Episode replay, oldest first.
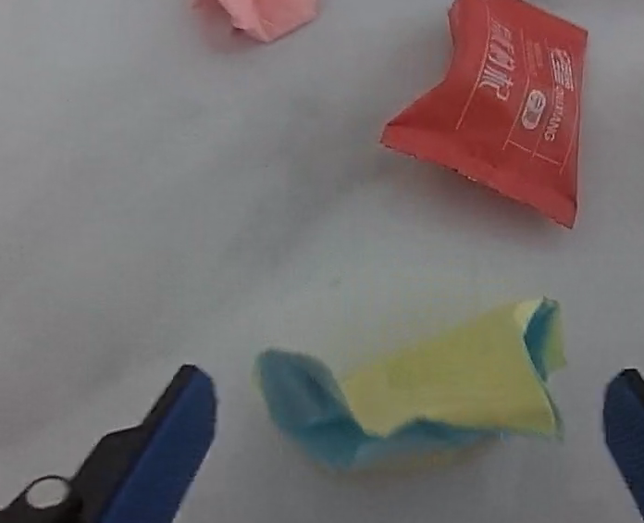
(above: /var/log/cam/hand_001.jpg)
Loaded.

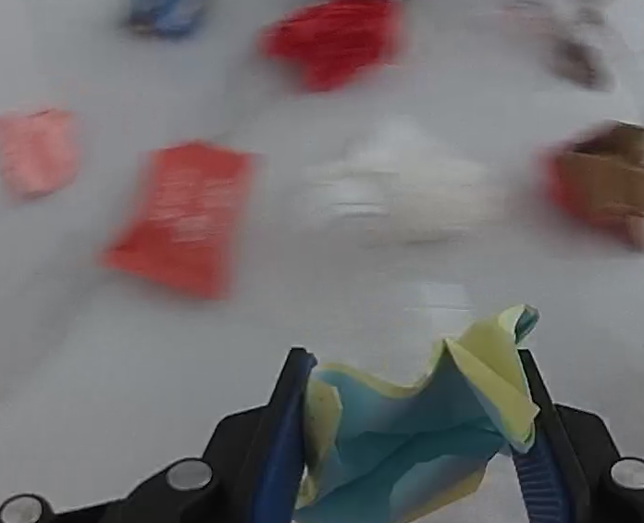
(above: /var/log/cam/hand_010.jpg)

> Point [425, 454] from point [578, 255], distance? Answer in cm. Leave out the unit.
21.3
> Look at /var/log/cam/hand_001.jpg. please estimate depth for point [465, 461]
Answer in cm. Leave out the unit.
13.3
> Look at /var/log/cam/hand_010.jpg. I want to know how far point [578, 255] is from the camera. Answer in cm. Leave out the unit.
27.7
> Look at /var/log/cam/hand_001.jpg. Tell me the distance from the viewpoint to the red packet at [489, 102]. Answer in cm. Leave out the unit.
14.2
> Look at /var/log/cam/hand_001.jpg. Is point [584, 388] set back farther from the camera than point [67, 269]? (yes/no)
no
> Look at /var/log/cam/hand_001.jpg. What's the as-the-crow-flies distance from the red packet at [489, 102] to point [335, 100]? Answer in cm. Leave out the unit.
5.2
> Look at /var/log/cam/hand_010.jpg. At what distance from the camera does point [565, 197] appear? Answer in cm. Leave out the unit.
27.4
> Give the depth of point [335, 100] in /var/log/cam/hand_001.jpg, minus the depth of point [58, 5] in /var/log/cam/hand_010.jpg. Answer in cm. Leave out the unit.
-17.5
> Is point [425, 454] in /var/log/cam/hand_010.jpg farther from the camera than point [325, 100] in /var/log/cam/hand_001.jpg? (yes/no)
no
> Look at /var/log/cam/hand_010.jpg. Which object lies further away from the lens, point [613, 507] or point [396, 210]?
point [396, 210]
